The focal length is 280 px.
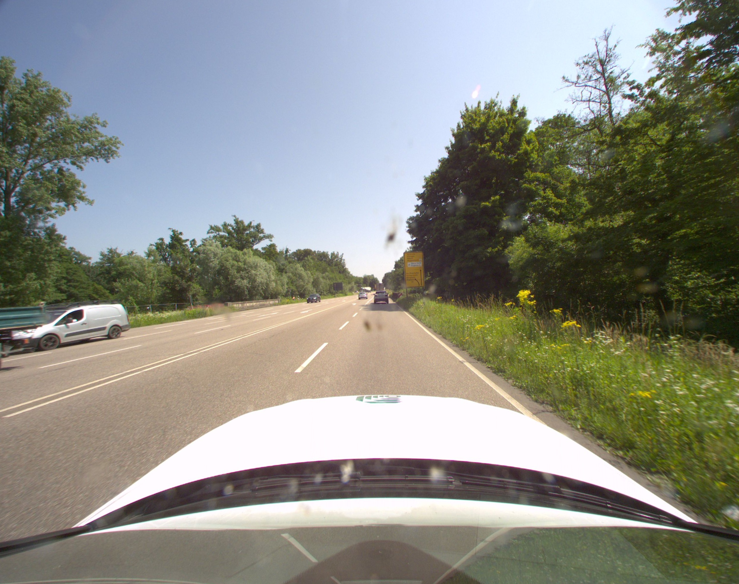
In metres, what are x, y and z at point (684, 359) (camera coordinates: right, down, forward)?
(4.11, 0.90, 3.66)

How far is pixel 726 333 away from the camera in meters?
8.36

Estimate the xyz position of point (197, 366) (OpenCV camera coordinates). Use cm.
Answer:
(-386, 164, 603)

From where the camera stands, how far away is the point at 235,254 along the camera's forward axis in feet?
190

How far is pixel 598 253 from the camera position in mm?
11167

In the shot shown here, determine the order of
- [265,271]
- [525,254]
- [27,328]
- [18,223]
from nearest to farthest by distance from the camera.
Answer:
[27,328] → [525,254] → [18,223] → [265,271]

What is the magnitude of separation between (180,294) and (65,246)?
21.4m

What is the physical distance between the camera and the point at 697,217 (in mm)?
8095

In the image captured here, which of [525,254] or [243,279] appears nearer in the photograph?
[525,254]

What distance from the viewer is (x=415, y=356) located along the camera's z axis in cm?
651

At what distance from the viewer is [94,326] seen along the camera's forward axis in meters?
13.2

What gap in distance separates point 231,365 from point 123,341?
1101 cm

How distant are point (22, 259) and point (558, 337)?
60190 millimetres

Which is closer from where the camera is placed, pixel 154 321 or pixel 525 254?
pixel 525 254

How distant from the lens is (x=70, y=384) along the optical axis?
5254 millimetres

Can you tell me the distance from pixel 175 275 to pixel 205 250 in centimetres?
1982

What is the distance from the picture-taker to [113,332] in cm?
1404

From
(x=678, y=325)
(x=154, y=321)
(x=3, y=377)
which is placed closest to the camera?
(x=3, y=377)

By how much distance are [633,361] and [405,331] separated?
23.2 ft

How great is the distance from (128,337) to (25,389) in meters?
12.1

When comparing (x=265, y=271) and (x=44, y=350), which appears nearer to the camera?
(x=44, y=350)

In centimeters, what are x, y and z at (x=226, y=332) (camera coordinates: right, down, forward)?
(-680, 191, 1268)

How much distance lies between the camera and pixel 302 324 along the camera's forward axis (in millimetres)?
13415
